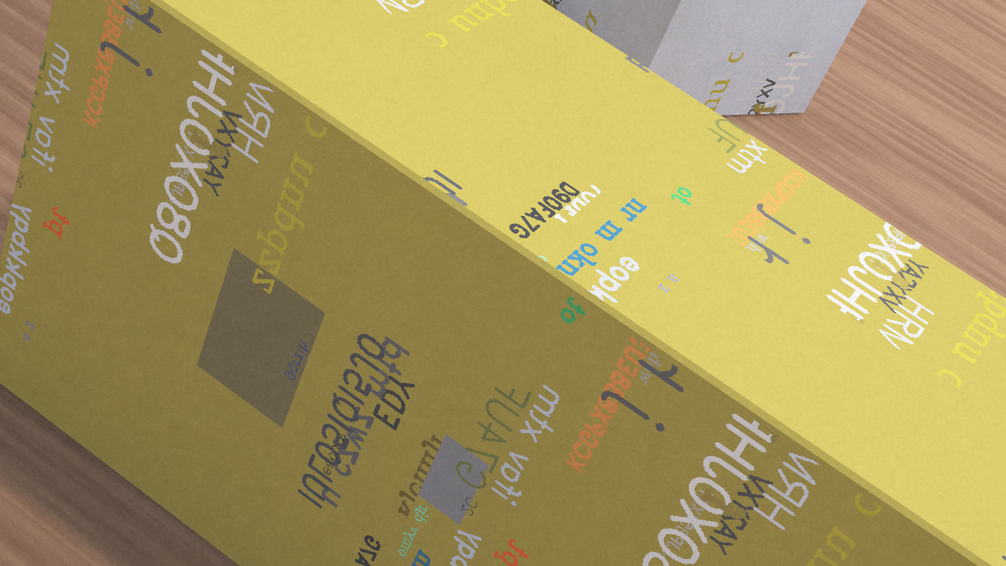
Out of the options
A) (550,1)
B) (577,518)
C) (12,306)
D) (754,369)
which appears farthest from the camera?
(550,1)

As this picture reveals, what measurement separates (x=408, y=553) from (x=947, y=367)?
0.324ft

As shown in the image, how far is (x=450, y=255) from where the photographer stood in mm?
276

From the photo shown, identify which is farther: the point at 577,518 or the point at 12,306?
the point at 12,306

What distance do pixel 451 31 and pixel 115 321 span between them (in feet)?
0.27

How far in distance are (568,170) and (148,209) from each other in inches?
2.95

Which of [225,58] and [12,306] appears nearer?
[225,58]

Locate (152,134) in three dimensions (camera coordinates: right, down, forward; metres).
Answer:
(-0.059, -0.025, 0.298)

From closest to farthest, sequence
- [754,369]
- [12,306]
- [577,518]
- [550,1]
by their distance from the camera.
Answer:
[754,369]
[577,518]
[12,306]
[550,1]

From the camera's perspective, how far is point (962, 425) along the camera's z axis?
0.895 ft

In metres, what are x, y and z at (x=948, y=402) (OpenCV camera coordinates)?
(0.070, 0.019, 0.276)

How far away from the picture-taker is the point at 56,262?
0.33m

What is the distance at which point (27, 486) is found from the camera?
336mm

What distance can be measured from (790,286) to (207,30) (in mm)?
102

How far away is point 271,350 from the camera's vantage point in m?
0.31

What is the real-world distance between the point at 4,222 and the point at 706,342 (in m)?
0.18

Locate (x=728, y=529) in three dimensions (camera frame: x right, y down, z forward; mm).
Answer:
(35, 38, 272)

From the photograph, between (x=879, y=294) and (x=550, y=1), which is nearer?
(x=879, y=294)

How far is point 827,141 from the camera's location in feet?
1.72

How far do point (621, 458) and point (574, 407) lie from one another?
0.01 m

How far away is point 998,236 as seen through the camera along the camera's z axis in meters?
0.52

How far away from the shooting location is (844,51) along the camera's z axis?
0.57 metres

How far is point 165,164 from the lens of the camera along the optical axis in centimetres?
30.0
